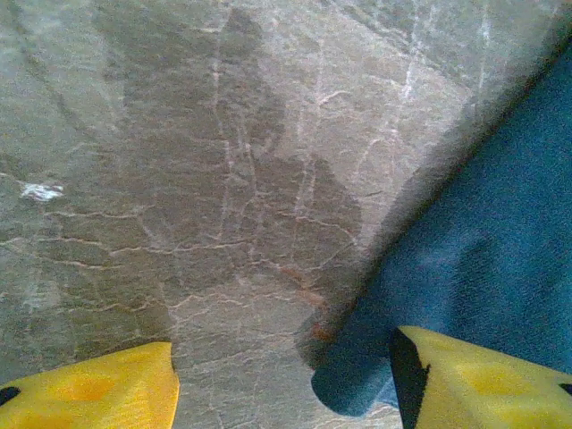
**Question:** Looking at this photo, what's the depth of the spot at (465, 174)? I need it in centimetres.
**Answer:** 9.0 centimetres

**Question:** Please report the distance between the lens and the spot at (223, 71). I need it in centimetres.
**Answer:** 6.9 centimetres

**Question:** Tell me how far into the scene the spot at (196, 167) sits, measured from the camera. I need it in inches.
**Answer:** 3.0 inches

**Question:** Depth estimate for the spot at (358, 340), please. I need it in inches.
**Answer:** 3.8 inches

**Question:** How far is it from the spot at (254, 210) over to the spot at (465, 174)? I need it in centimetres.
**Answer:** 5.5 centimetres

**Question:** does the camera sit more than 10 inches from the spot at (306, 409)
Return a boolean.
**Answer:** False

